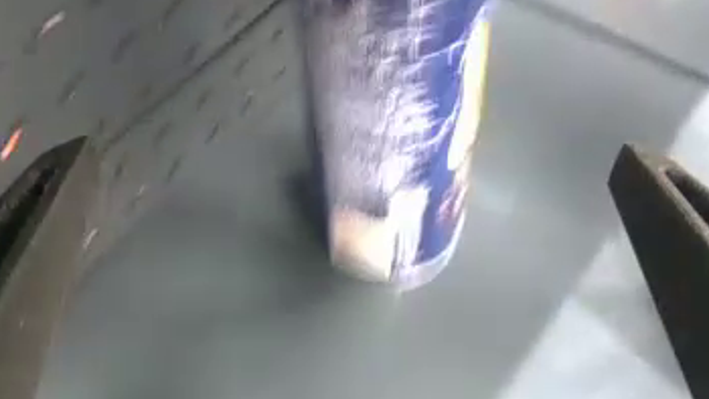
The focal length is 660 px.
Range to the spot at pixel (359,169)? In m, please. 0.219
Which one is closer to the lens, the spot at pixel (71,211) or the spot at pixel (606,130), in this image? spot at pixel (71,211)
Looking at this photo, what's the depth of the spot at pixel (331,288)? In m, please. 0.278
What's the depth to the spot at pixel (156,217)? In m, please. 0.294
